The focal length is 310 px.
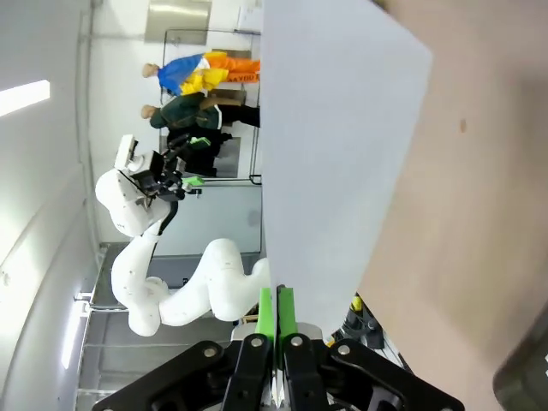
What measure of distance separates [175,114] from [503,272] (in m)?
3.387

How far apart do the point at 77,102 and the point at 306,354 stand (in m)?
4.285

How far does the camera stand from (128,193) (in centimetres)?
62.9

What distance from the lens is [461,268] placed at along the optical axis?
1.104 ft

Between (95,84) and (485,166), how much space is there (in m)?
4.401

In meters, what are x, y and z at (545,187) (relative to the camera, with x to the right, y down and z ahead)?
(0.261, -0.026, 0.222)

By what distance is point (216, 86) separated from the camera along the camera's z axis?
3.152 m

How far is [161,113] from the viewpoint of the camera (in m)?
3.164

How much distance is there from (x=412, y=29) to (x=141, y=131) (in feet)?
13.546

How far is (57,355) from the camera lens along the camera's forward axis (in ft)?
7.739

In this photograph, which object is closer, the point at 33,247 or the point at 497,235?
the point at 497,235

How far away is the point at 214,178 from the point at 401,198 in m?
4.298

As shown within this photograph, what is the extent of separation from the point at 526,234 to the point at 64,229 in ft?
12.536

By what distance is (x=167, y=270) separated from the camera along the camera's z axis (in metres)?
4.768

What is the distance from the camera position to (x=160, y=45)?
3.385 metres

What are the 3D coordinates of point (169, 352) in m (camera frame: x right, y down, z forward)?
(-1.243, 1.576, 3.154)

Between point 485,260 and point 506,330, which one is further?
point 485,260

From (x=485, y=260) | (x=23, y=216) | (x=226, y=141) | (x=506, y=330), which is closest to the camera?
(x=506, y=330)

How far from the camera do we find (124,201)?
636mm

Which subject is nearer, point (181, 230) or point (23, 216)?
point (23, 216)

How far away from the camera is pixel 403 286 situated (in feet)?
1.469

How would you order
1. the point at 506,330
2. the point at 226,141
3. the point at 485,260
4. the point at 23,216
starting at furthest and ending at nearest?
1. the point at 226,141
2. the point at 23,216
3. the point at 485,260
4. the point at 506,330

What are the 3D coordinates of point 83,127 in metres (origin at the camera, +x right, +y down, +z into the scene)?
(-2.550, -1.140, 3.401)
